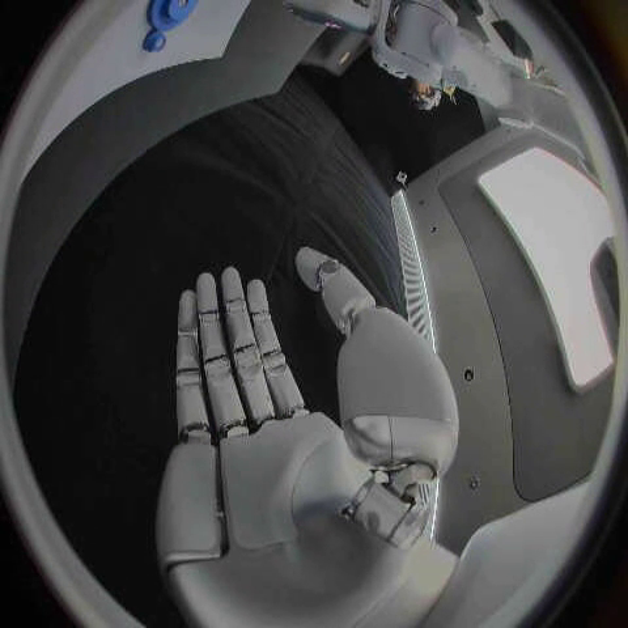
Q: In this image, which is closer: pixel (305, 168) or pixel (383, 301)?
A: Between pixel (305, 168) and pixel (383, 301), the one that comes first in depth is pixel (305, 168).
Q: which one is more distant pixel (389, 259) or pixel (387, 296)
A: Between pixel (389, 259) and pixel (387, 296), the one lying at greater depth is pixel (389, 259).
Q: How much distance separates the camera from pixel (423, 268) in feet?
A: The distance from the camera to pixel (423, 268) is 6 ft.
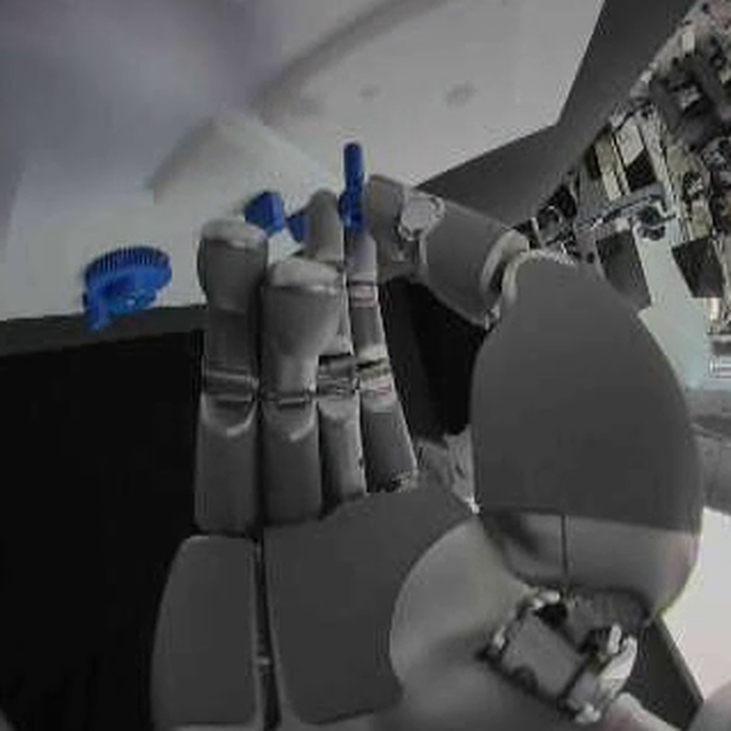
Q: In this image, which is closer: pixel (502, 19) or pixel (576, 122)?
A: Between pixel (502, 19) and pixel (576, 122), the one that comes first in depth is pixel (502, 19).
Q: which one is more distant pixel (177, 276) or pixel (590, 14)
A: Between pixel (177, 276) and pixel (590, 14), the one lying at greater depth is pixel (177, 276).
Q: How much distance separates the camera from pixel (638, 175) in feet?
A: The distance from the camera to pixel (638, 175) is 3 ft.
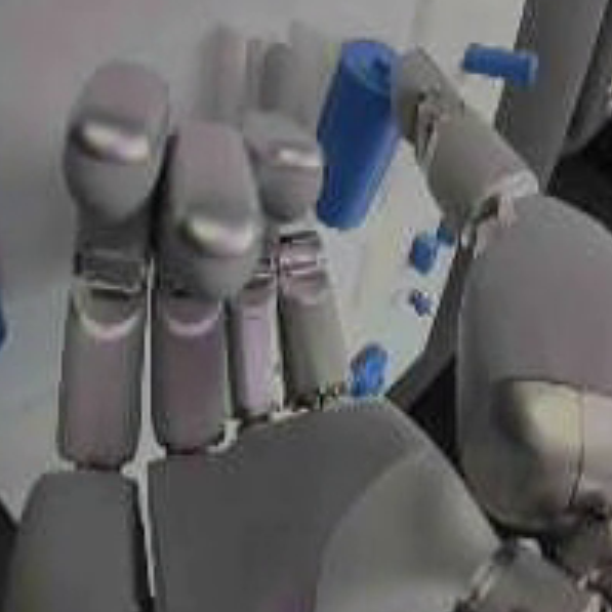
Q: In this image, which is closer: pixel (56, 47) or pixel (262, 47)?
A: Between pixel (56, 47) and pixel (262, 47), the one that comes first in depth is pixel (56, 47).
Q: which one is more distant pixel (364, 367) or pixel (321, 7)
A: Between pixel (364, 367) and pixel (321, 7), the one lying at greater depth is pixel (364, 367).
Q: How much distance separates the camera from pixel (545, 56) in feet?
A: The distance from the camera to pixel (545, 56) is 1 ft.
